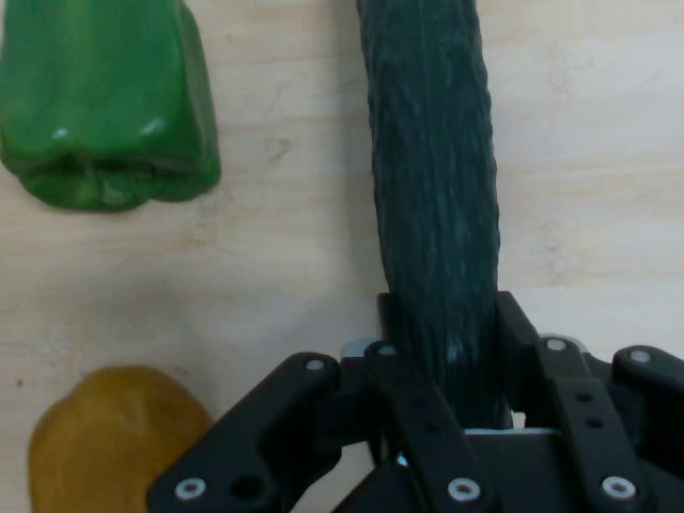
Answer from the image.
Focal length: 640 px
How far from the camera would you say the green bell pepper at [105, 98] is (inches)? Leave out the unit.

7.4

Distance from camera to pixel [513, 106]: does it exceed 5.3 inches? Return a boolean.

true

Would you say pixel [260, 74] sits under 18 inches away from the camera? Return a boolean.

true

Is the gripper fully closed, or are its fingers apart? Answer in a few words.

Fingers apart, around an object

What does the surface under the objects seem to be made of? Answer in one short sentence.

It seems to be made of light-colored wood.

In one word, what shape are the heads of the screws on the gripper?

Round

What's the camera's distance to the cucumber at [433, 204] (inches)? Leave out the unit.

7.0

